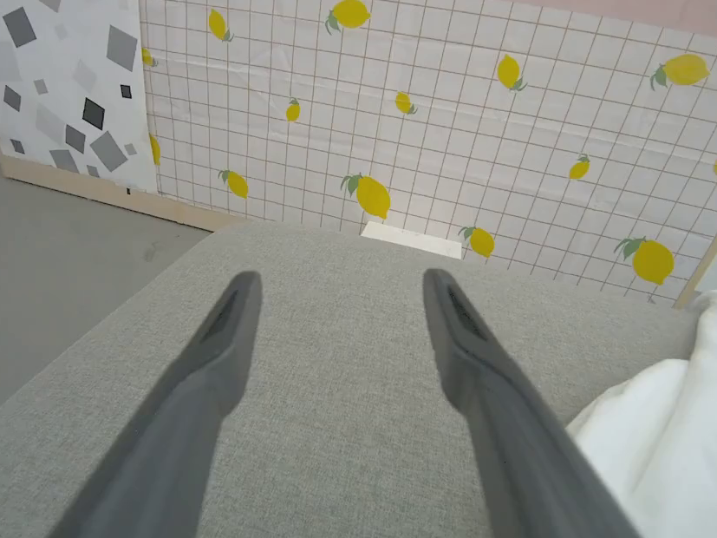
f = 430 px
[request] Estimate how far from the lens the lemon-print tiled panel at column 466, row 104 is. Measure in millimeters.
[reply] The lemon-print tiled panel at column 466, row 104 is at a depth of 838 millimetres.
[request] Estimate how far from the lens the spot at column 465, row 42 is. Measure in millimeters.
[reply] The spot at column 465, row 42 is at a depth of 785 millimetres.
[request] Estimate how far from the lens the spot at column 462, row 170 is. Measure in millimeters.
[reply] The spot at column 462, row 170 is at a depth of 901 millimetres.
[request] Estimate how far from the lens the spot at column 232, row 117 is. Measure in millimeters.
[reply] The spot at column 232, row 117 is at a depth of 950 millimetres.
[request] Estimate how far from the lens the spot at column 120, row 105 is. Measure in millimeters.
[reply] The spot at column 120, row 105 is at a depth of 988 millimetres.
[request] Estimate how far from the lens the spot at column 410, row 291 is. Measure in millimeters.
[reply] The spot at column 410, row 291 is at a depth of 390 millimetres.
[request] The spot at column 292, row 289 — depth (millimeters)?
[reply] Relative to the camera, the spot at column 292, row 289 sits at a depth of 374 millimetres.
